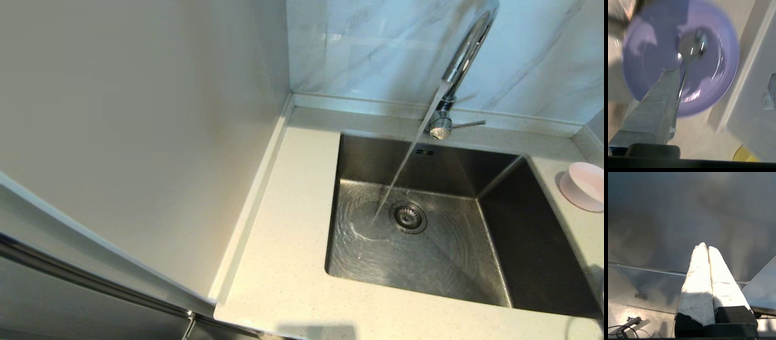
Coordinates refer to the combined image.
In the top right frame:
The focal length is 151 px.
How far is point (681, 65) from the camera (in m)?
0.271
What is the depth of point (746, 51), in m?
0.309
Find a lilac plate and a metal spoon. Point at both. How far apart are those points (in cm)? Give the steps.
Lilac plate: pixel (653, 46), depth ≈ 23.5 cm
Metal spoon: pixel (692, 46), depth ≈ 26.5 cm
Difference in the image plane ≈ 5.8 cm
Depth difference = 26.5 − 23.5 = 3.0 cm
Distance = √(difference in the image plane² + depth difference²) = √(5.8² + 3.0²) = 6.5 cm
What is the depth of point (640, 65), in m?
0.232
